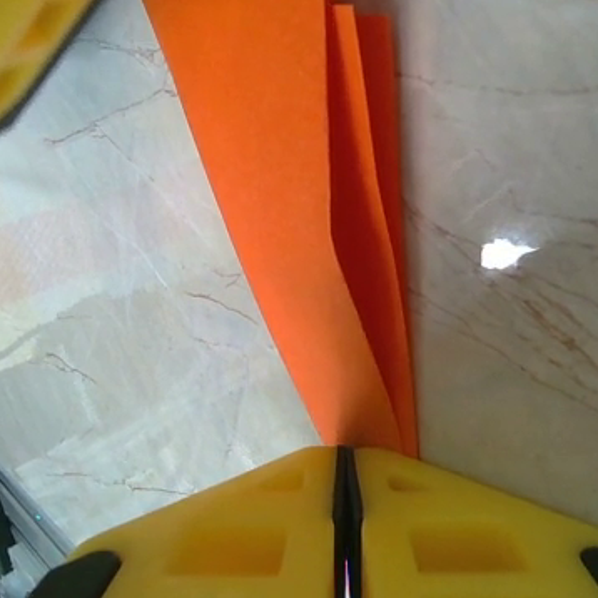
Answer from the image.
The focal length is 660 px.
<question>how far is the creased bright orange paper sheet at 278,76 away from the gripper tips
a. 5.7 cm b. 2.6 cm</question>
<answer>a. 5.7 cm</answer>
